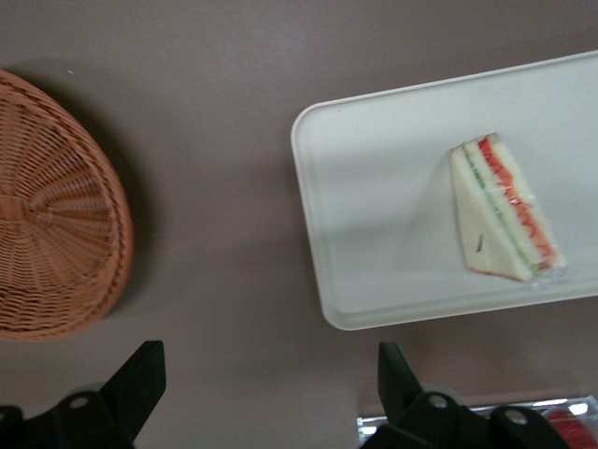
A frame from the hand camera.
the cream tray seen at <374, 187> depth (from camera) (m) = 0.389
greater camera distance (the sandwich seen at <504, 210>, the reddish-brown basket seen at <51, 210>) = reddish-brown basket
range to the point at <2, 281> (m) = 0.426
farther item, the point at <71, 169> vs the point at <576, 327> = point at <576, 327>
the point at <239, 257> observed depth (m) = 0.422
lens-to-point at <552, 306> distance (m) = 0.434
